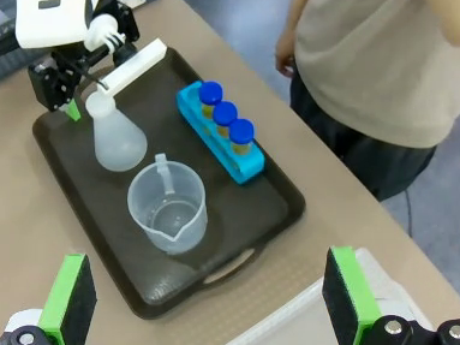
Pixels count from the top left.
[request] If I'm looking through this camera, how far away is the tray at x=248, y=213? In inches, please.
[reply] 24.8in
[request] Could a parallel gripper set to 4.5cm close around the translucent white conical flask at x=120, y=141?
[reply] no
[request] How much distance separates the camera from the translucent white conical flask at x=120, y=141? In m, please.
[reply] 0.623m
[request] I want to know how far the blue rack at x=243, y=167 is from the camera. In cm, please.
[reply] 60.8cm
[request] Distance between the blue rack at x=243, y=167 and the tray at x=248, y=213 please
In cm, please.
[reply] 7.2cm
